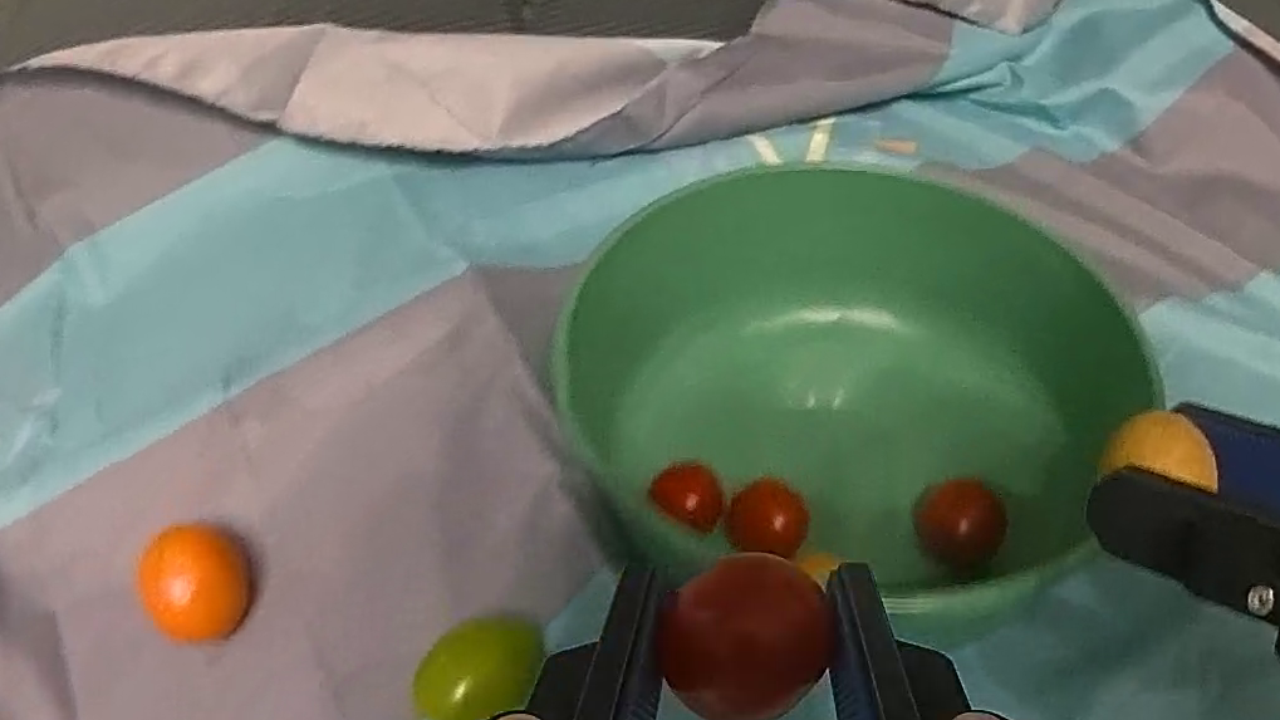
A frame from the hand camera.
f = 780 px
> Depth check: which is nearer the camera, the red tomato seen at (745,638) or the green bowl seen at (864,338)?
the red tomato
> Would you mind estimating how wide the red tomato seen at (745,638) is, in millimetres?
25 mm
